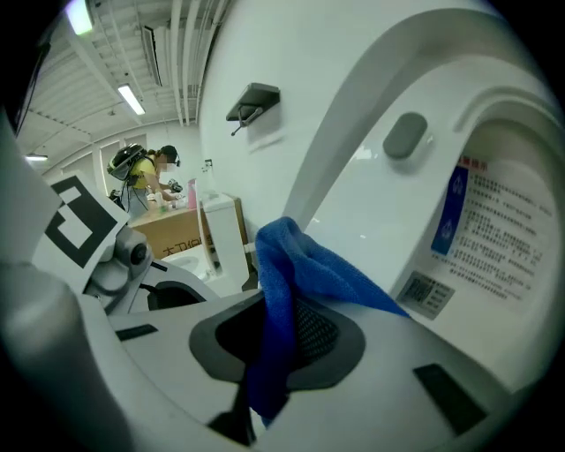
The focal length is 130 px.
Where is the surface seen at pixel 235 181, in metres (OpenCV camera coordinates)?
(-0.341, -0.316, 0.918)

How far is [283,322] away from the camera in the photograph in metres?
0.082

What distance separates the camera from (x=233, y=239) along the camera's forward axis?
564mm

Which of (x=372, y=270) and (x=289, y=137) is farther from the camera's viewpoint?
(x=289, y=137)

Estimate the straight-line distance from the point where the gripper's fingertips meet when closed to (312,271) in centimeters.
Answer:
4.1

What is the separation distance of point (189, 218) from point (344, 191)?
0.924m

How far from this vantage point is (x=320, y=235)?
0.331ft

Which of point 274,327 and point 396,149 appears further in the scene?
point 274,327

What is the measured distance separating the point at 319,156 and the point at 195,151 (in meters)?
4.316

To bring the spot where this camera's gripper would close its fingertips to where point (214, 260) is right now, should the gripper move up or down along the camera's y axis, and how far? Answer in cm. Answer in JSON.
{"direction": "down", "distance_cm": 11.7}

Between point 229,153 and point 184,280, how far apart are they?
1.043 m

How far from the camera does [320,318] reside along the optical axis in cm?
6.4

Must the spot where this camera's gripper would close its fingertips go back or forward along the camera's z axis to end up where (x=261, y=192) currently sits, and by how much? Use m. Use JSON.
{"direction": "forward", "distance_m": 0.487}

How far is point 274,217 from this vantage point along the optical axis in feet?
1.819

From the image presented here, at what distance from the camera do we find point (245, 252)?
0.765 m

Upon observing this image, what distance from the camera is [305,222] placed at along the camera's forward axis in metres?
0.117

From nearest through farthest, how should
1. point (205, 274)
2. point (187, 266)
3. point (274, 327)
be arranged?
point (274, 327), point (205, 274), point (187, 266)

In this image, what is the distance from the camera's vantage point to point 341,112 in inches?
3.49

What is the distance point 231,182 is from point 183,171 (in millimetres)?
3248

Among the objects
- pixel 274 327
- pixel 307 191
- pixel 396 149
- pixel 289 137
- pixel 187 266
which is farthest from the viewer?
pixel 187 266

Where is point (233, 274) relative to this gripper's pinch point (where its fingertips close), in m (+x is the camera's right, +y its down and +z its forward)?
(-0.233, 0.196, 0.510)

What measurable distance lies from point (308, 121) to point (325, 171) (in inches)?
10.98

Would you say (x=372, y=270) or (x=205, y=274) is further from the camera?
(x=205, y=274)

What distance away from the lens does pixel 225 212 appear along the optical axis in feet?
1.670

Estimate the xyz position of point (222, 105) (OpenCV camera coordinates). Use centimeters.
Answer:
(-48.9, -98.6, 83.0)

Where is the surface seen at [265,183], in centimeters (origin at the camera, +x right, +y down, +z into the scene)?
(-7.1, -17.5, 54.5)

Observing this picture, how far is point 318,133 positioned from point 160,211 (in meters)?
1.283
